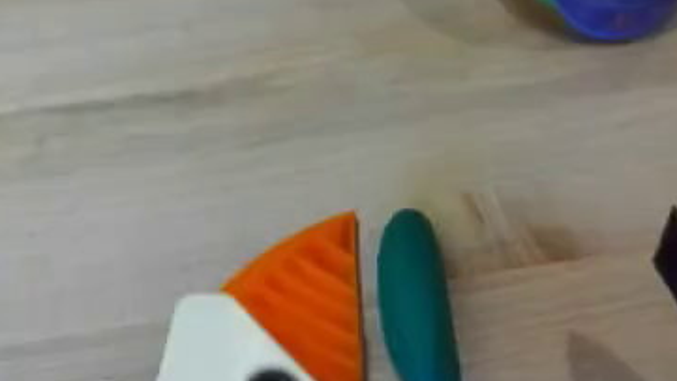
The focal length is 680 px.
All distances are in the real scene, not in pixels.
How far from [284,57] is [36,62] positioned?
0.086 metres

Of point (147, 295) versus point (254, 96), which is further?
point (254, 96)

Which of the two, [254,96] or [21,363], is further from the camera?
[254,96]

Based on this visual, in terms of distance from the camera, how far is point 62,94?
242 mm

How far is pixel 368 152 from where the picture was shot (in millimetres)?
243

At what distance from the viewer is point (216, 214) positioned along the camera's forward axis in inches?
9.14

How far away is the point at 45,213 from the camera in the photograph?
22.9cm

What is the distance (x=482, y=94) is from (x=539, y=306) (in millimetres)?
83

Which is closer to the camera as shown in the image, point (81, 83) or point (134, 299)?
point (134, 299)

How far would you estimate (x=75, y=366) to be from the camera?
8.28 inches

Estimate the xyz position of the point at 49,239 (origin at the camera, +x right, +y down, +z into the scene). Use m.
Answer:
(-0.095, 0.016, 0.226)

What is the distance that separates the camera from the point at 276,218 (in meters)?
0.232

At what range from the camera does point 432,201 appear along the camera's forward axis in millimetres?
234

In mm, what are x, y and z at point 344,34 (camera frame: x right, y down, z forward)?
(2, -58, 262)

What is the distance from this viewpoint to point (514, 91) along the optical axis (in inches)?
10.02

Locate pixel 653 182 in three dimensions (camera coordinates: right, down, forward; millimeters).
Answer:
(110, -2, 237)

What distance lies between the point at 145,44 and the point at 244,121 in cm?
4.5

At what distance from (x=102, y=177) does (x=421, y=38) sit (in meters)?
0.128

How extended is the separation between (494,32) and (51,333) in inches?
7.50

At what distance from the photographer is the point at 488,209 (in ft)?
0.764

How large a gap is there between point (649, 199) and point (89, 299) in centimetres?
19.1
